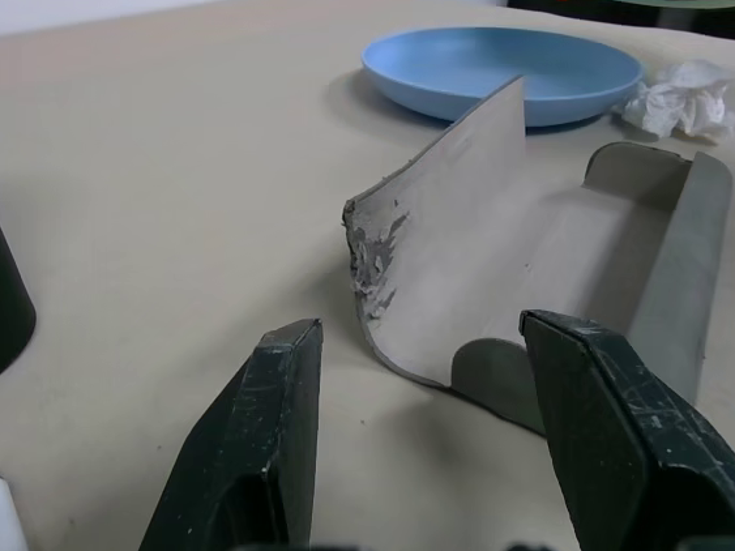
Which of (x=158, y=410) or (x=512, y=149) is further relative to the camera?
(x=512, y=149)

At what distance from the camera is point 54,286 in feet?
0.61

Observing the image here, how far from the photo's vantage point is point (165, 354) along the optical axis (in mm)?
158

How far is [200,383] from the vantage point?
14.9cm

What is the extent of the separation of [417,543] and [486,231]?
0.13 meters

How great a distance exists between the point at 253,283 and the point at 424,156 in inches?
3.15

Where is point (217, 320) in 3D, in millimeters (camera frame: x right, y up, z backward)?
(-50, -15, -170)

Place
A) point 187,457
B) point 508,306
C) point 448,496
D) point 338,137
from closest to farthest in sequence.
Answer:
point 187,457 < point 448,496 < point 508,306 < point 338,137

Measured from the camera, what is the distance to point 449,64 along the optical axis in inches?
15.83

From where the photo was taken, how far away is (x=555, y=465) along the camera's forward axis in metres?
0.09

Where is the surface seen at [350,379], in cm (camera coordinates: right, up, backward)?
(-0.5, -3.0, -14.8)

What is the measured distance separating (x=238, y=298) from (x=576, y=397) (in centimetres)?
12.7

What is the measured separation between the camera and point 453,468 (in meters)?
0.12

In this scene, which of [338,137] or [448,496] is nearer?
[448,496]

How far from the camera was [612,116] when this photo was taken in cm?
32.4

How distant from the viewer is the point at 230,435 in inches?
2.61

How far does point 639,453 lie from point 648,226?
18.2 centimetres

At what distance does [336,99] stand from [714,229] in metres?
0.25

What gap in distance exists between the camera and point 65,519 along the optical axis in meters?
0.12

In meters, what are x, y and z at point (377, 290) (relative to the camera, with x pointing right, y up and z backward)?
(0.003, -0.004, -0.141)

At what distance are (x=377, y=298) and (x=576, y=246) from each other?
10.4 centimetres

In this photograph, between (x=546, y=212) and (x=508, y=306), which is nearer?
(x=508, y=306)

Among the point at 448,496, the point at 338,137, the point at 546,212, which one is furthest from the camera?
the point at 338,137
